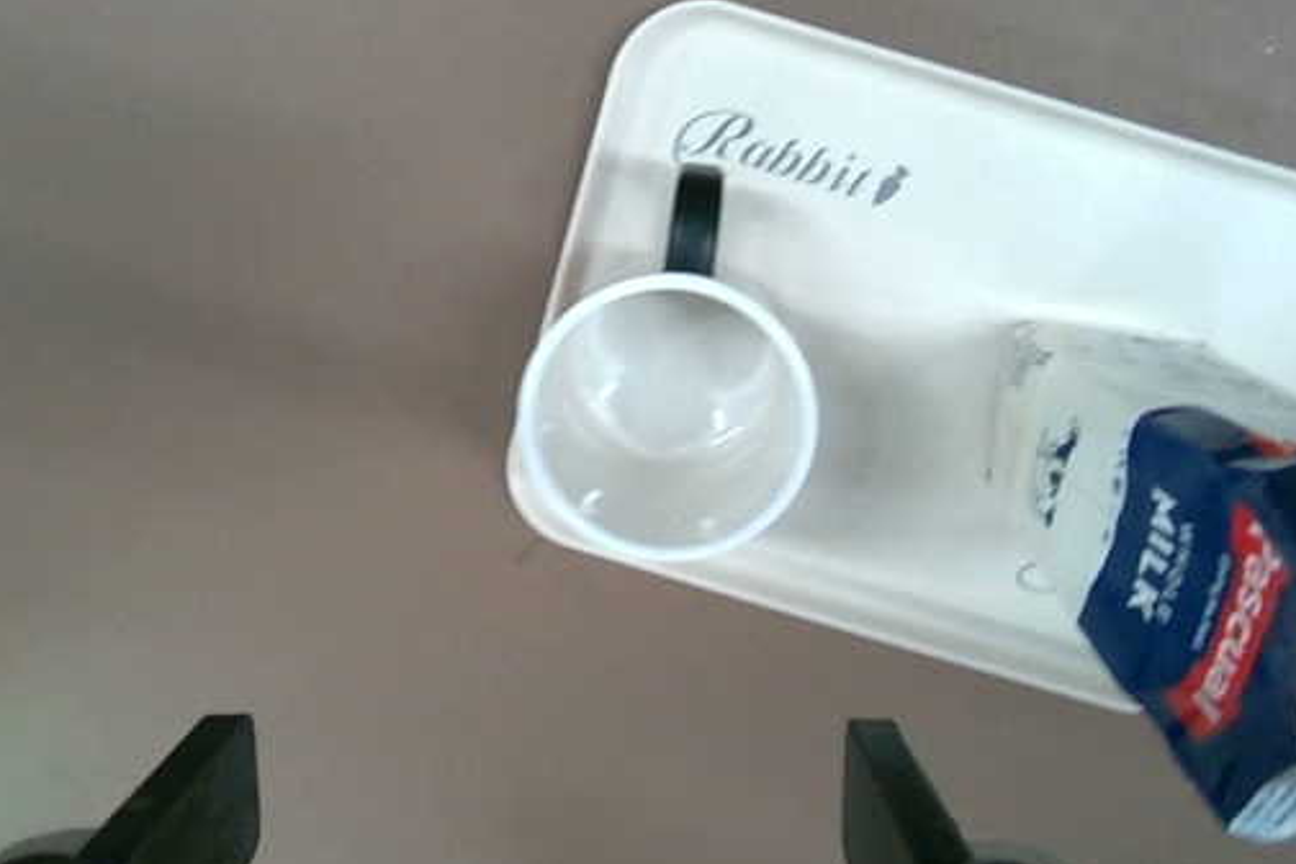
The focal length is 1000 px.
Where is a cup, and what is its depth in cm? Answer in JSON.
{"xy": [664, 415], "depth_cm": 40.7}
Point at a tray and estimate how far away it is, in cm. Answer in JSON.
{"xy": [939, 155], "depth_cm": 37.2}
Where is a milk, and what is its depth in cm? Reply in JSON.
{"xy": [1248, 592], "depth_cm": 22.9}
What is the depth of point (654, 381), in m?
0.403
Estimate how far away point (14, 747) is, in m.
0.487
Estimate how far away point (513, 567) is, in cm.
43.6
